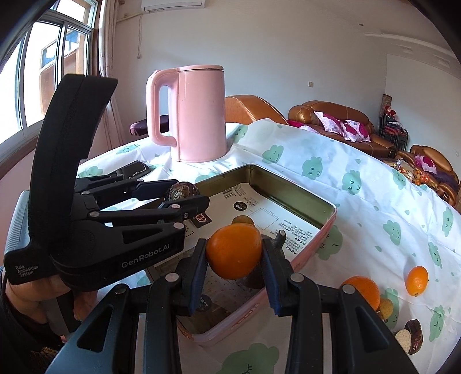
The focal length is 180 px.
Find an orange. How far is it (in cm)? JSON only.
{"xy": [234, 250], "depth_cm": 9.9}
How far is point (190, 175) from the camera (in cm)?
31.5
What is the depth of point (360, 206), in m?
0.255
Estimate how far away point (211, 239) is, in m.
0.107
